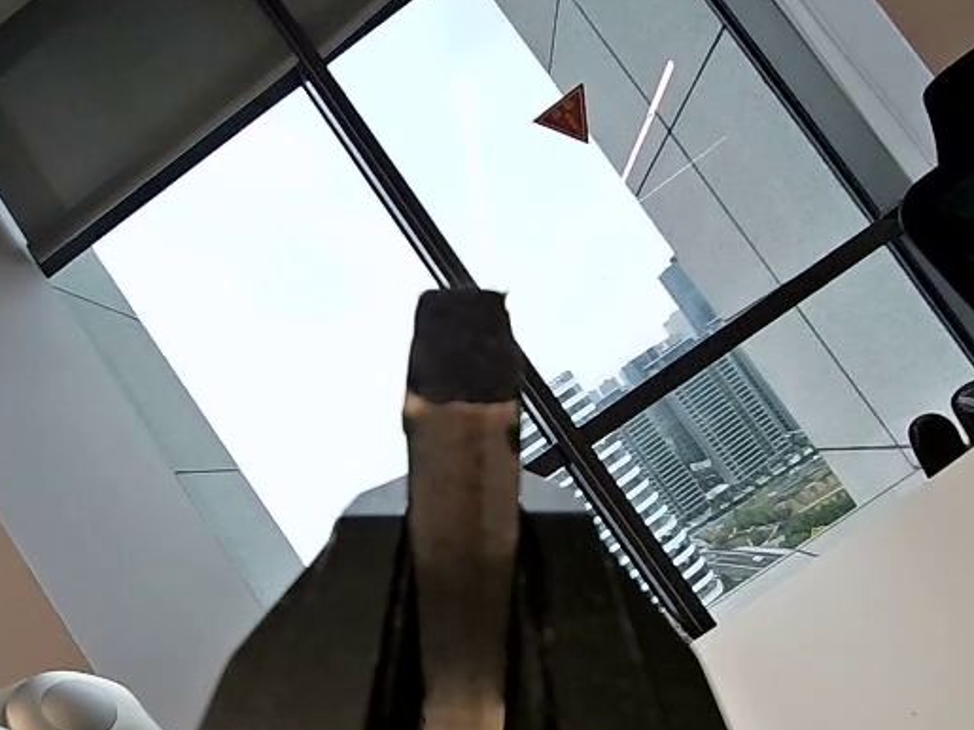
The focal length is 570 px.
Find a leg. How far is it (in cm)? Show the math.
Location: (462, 645)
Edges: (414, 579), (513, 580)
Apparent span = √((513 - 414)² + (580 - 579)²) = 99 px
Real span ≈ 1.3 cm
Depth = focal length × real span / apparent span = 570 × 1.3 / 99 = 7.5 cm
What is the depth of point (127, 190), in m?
1.695
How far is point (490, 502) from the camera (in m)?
0.071
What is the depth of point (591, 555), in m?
0.072
